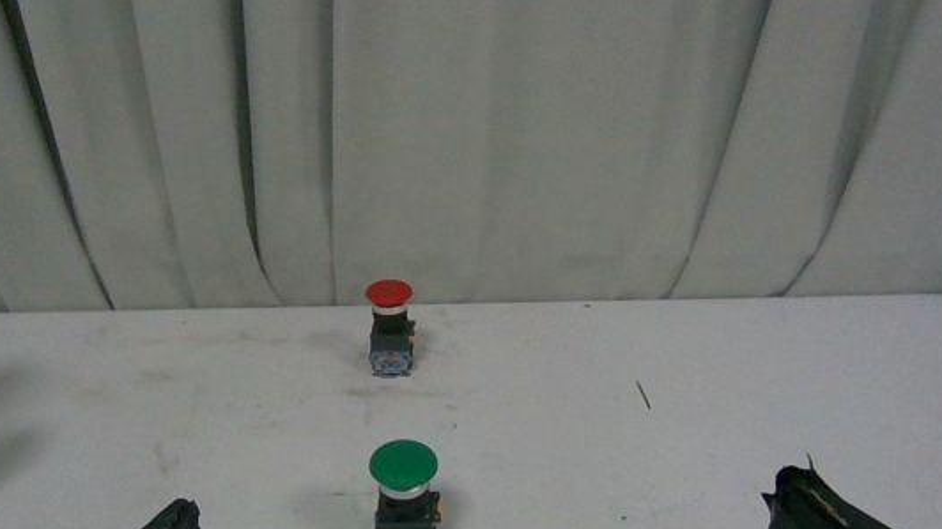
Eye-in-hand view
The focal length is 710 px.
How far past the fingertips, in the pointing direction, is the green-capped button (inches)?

9.0

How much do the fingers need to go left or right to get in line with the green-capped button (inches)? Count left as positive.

0.3

